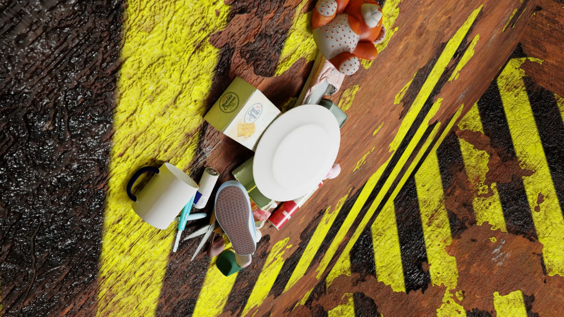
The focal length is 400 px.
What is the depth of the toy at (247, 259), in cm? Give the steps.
Opposite edges: (274, 201), (245, 267)
Actual size across the view ≈ 20.3 cm
Size in pixels = √((274 - 245)² + (267 - 201)²) = 72 px
Depth = focal length · actual size / size in pixels = 400 · 20.3 / 72 = 112.8 cm
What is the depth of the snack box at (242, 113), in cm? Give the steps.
Opposite edges: (220, 96), (266, 128)
Actual size across the view ≈ 11.6 cm
Size in pixels = √((266 - 220)² + (128 - 96)²) = 56 px
Depth = focal length · actual size / size in pixels = 400 · 11.6 / 56 = 82.9 cm
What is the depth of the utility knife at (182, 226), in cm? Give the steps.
Opposite edges: (194, 193), (173, 252)
Actual size across the view ≈ 13.6 cm
Size in pixels = √((194 - 173)² + (252 - 193)²) = 63 px
Depth = focal length · actual size / size in pixels = 400 · 13.6 / 63 = 86.3 cm
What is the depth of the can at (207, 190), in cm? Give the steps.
Opposite edges: (213, 168), (196, 208)
Actual size across the view ≈ 9.5 cm
Size in pixels = √((213 - 196)² + (208 - 168)²) = 43 px
Depth = focal length · actual size / size in pixels = 400 · 9.5 / 43 = 88.4 cm
